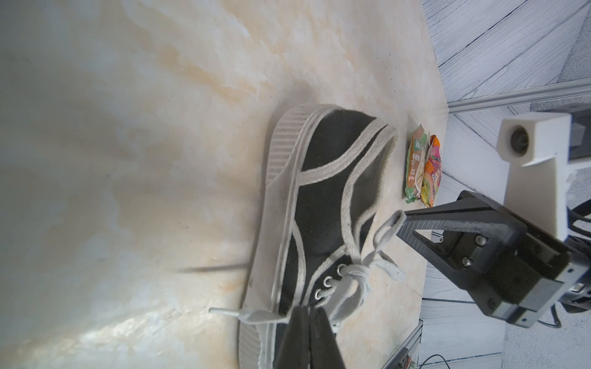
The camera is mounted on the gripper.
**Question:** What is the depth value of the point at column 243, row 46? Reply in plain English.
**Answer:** That's 5.5 inches.

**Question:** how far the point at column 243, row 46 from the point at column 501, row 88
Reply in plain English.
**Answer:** My estimate is 32.5 inches.

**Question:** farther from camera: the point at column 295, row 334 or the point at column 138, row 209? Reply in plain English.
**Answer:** That's the point at column 138, row 209.

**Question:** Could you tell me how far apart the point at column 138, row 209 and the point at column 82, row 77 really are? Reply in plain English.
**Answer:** They're about 2.3 inches apart.

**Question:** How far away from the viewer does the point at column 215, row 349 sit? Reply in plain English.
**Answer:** The camera is 5.8 inches from the point at column 215, row 349.

